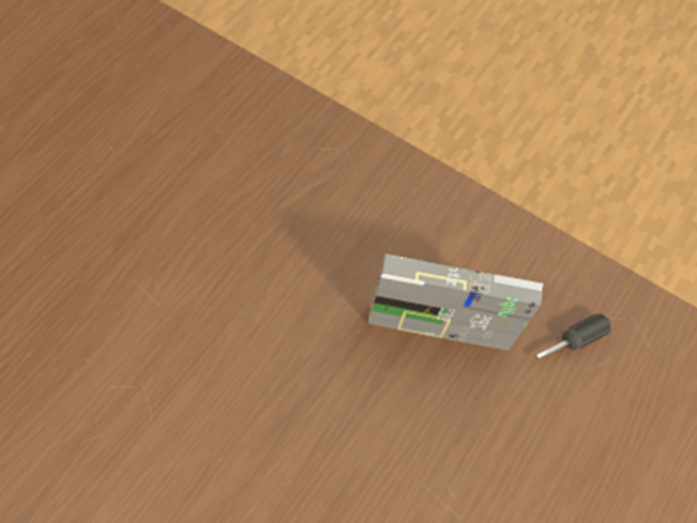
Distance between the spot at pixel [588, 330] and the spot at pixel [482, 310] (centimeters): 12.4
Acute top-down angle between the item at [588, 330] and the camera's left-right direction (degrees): 30
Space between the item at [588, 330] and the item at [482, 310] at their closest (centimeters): 2.3
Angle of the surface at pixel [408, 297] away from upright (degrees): 0
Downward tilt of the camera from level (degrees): 61
